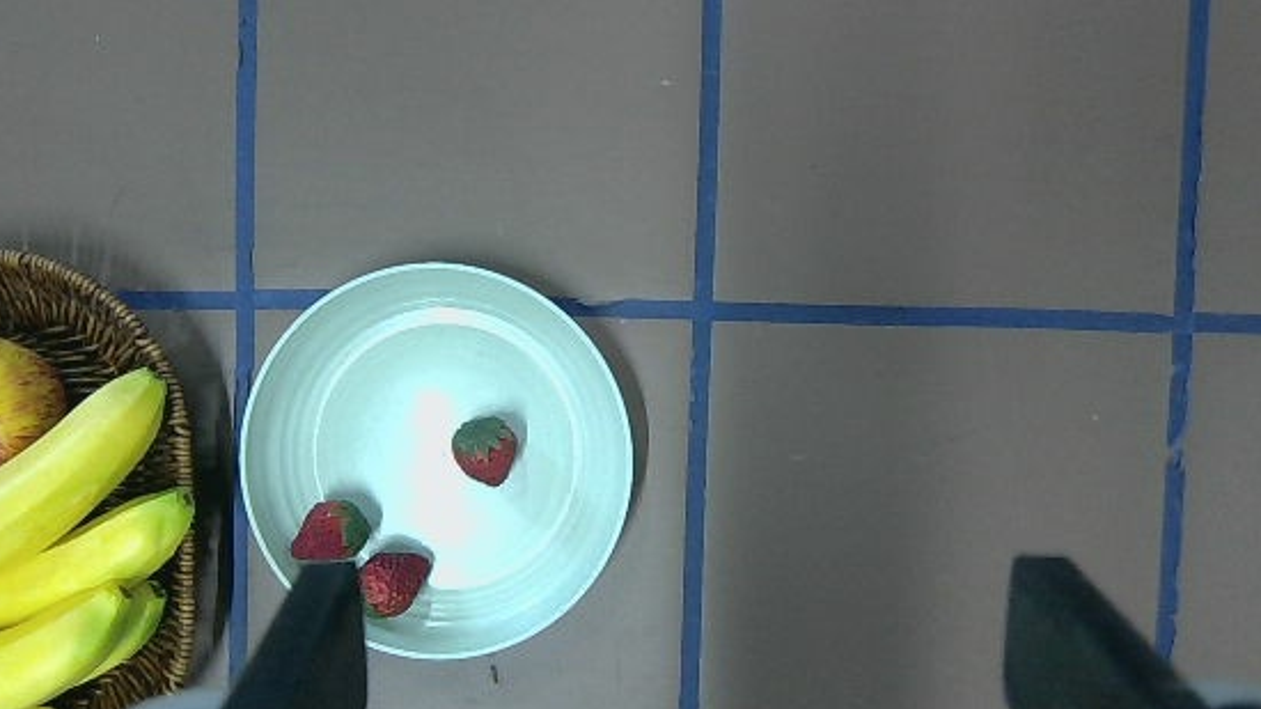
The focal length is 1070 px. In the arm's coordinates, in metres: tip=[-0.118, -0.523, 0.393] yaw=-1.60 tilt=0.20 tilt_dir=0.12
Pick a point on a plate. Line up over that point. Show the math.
Plate: at (427, 340)
Going straight down, the gripper lands at: (670, 392)
Gap right in the image ≈ -0.123 m
Gap up in the image ≈ 0.028 m
Image right, in the arm's axes = (cos(yaw), sin(yaw)) = (cos(-1.60), sin(-1.60)) = (-0.029, -1.000)
Image up, in the arm's axes = (-sin(yaw), cos(yaw)) = (1.000, -0.029)
Move = gap right × image right + gap up × image up = -0.123 × (-0.029, -1.000) + 0.028 × (1.000, -0.029) = (0.032, 0.122) m
Goal = tip + move = (-0.118, -0.523) + (0.032, 0.122) = (-0.086, -0.401) m
Distance to move = √(0.032² + 0.122²) = 0.126 m
Lined up to begin with (within 0.02 m)? 0.126 ≥ 0.02, so no
